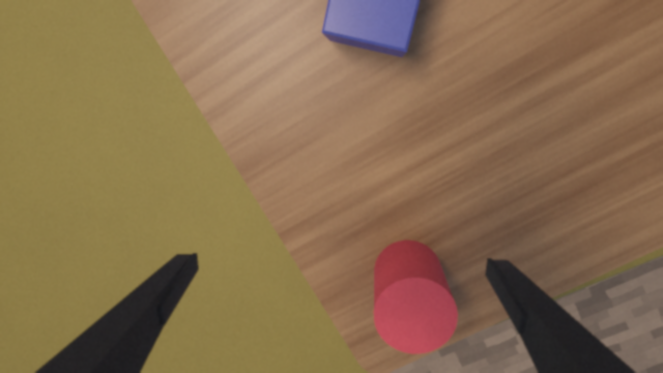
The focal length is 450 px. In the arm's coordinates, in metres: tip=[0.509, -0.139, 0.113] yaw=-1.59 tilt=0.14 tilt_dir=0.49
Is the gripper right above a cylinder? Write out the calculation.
Cylinder: at (412, 298)
Spot straight below the gripper: (357, 177)
Offset right in the image: about 0.032 m
Offset up in the image: about -0.051 m
Image right, in the arm's axes = (cos(yaw), sin(yaw)) = (cos(-1.59), sin(-1.59)) = (-0.019, -1.000)
Image up, in the arm's axes = (-sin(yaw), cos(yaw)) = (1.000, -0.019)
Move = offset right * image right + offset up * image up = 0.032 * (-0.019, -1.000) + (-0.051) * (1.000, -0.019) = (-0.052, -0.031) m
Target = tip + move = (0.509, -0.139) + (-0.052, -0.031) = (0.457, -0.170) m
Length of the move = sqrt((-0.052)^2 + (-0.031)^2) = 0.061 m
Lined up (within 0.02 m)? 0.061 >= 0.02, so no
